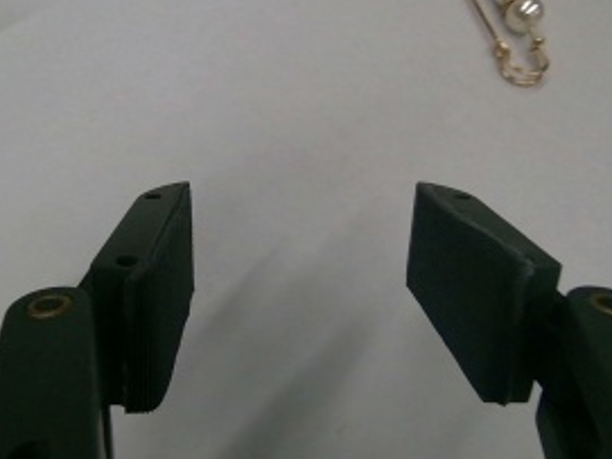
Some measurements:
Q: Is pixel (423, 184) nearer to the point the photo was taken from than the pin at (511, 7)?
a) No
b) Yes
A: b)
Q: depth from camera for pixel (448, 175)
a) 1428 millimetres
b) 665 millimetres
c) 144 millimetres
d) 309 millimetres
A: c)
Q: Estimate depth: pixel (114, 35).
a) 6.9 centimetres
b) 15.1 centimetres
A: b)
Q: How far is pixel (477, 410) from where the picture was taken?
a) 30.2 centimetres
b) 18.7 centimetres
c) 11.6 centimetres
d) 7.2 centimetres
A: c)
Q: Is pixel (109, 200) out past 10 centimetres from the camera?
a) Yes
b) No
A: a)
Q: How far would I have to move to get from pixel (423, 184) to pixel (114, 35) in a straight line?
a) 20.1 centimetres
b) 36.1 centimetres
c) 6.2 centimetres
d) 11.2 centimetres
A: d)
